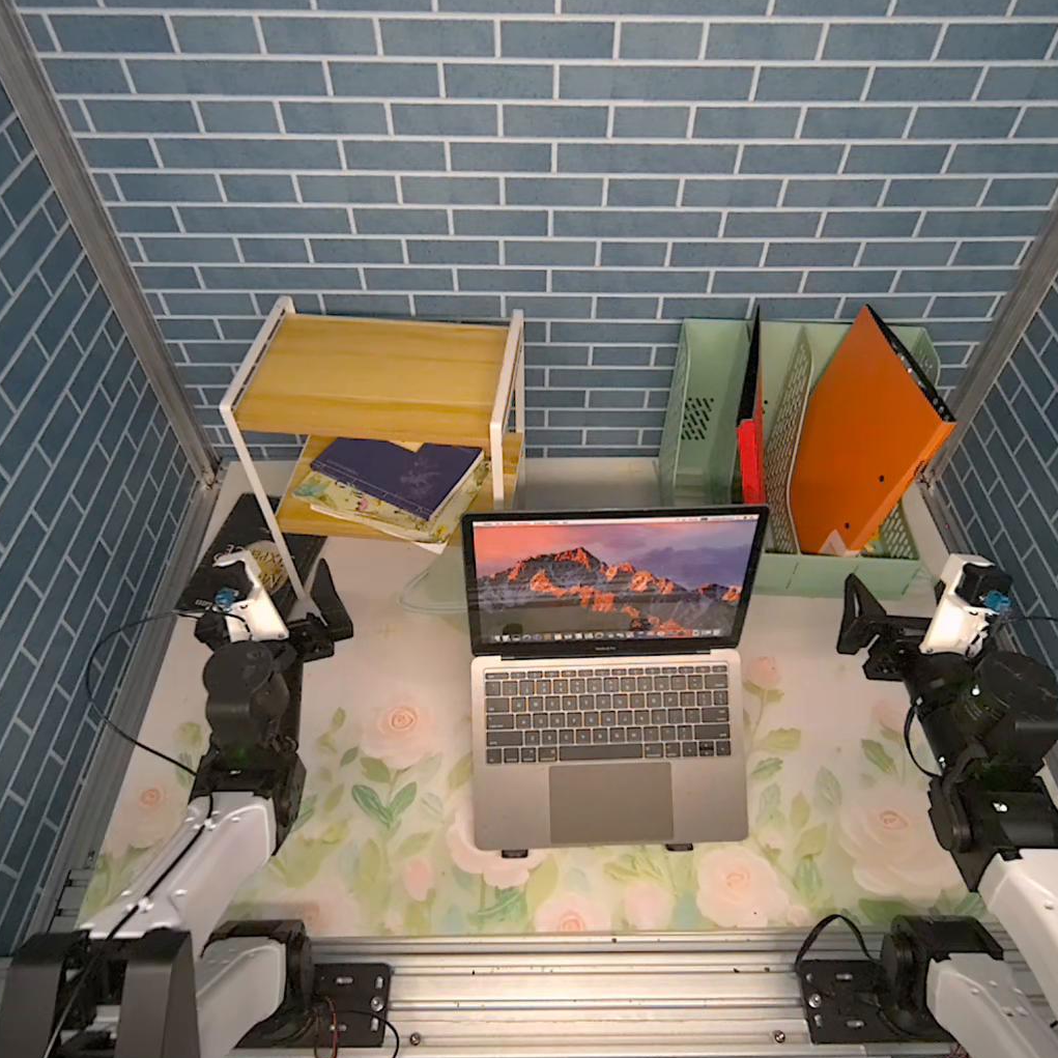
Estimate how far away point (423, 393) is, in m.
0.829
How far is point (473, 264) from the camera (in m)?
1.001
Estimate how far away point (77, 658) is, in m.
0.927
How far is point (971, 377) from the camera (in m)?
1.125
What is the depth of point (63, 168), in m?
0.878
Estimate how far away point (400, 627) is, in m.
1.041
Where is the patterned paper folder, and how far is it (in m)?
(797, 377), 1.060 m
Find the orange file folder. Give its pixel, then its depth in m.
(883, 435), 0.863 m
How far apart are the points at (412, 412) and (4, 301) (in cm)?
44.3
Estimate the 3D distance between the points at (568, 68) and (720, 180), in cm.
22.1
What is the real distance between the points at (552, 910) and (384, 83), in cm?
91.2
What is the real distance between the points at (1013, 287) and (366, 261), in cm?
85.9
